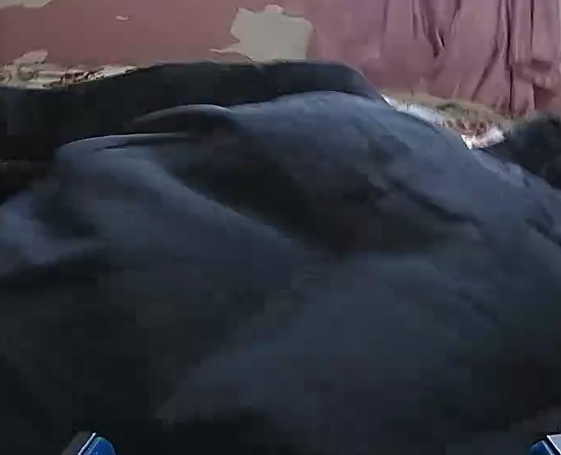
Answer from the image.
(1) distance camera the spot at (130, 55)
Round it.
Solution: 135 cm
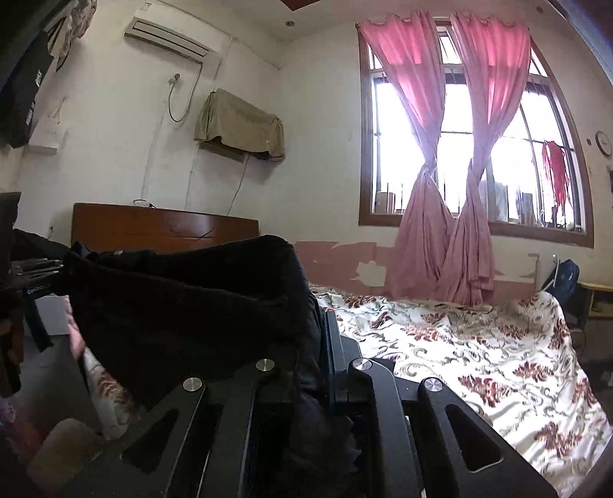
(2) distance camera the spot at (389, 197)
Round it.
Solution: 148 cm
